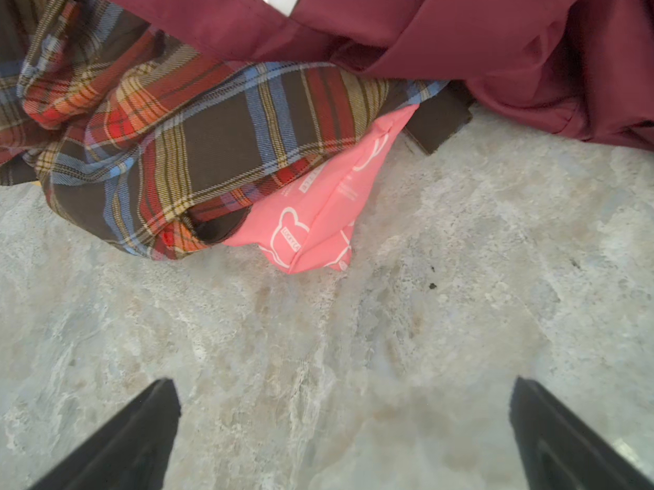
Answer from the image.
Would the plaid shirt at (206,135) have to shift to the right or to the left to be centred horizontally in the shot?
right
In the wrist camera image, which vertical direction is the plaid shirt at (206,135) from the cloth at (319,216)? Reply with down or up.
up
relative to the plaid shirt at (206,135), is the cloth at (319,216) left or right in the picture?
right
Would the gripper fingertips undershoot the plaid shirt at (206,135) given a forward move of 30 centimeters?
no
